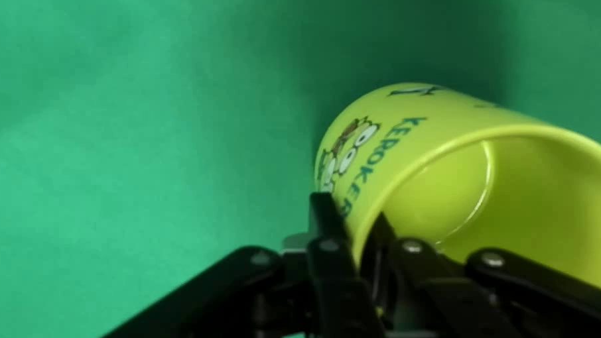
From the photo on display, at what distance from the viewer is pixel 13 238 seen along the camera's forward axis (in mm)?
240

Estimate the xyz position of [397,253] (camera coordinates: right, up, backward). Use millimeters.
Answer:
(24, -22, -128)

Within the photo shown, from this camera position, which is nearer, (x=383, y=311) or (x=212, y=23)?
(x=383, y=311)

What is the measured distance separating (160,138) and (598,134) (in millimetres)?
207

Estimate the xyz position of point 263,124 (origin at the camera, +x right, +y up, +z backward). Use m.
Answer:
(-0.018, 0.021, -0.232)

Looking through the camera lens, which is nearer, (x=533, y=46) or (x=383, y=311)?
(x=383, y=311)

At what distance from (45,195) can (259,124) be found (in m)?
0.114

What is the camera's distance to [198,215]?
242 mm

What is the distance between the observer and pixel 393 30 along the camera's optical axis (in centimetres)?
22.4

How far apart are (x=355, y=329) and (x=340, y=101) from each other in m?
0.154

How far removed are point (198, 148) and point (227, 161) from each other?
0.016 meters

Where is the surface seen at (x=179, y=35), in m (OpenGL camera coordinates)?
(-0.055, 0.061, -0.218)

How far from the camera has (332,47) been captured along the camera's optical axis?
0.735 ft

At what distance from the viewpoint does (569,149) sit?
15.4cm

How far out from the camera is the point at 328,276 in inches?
4.25

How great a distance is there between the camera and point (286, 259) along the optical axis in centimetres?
12.9

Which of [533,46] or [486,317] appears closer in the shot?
[486,317]

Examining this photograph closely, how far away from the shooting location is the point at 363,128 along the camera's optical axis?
18.0 centimetres

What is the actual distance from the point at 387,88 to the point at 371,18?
3.5 cm

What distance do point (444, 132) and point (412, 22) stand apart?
0.322 ft

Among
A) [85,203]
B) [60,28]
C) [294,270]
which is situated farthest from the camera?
[85,203]

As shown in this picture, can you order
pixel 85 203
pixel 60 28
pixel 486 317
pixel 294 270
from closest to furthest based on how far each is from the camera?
pixel 486 317
pixel 294 270
pixel 60 28
pixel 85 203

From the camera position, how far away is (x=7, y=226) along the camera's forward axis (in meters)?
0.238
